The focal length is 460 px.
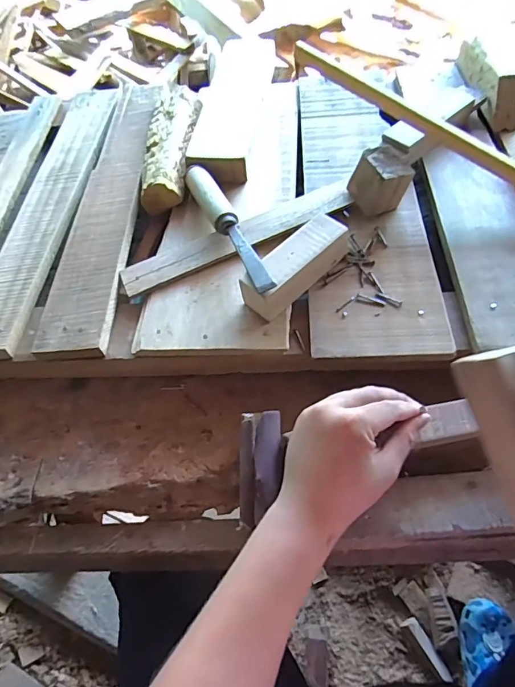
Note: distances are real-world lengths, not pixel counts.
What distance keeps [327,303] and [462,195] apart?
8.62 inches

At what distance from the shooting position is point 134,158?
0.59m

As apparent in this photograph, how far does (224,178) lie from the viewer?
0.56 metres

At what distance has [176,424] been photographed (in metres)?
0.46

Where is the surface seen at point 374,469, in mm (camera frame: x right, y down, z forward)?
(87, 93, 340)

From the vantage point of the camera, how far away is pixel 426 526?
382 mm

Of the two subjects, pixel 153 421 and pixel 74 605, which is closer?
pixel 153 421

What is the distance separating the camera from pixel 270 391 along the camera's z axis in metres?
0.46

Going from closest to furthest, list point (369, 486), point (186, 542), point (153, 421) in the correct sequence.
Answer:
point (369, 486)
point (186, 542)
point (153, 421)

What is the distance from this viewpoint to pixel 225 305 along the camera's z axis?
46.2cm

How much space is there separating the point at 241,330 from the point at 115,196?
9.84 inches

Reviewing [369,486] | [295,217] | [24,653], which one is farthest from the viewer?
[24,653]

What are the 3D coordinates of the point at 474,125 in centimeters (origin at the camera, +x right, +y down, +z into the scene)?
(28.0, -28.1, 59.0)

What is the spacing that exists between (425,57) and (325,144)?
5.621 feet

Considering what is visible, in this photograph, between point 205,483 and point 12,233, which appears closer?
point 205,483

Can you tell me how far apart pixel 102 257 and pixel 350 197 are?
28.3 centimetres

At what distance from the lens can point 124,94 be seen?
682mm

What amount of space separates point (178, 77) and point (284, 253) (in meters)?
1.40

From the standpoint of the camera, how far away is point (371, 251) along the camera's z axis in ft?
1.58

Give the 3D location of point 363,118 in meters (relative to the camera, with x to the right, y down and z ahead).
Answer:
(0.142, -0.301, 0.611)

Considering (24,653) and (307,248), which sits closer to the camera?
(307,248)

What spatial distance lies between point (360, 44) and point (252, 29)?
347 mm

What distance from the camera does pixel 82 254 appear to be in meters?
0.51
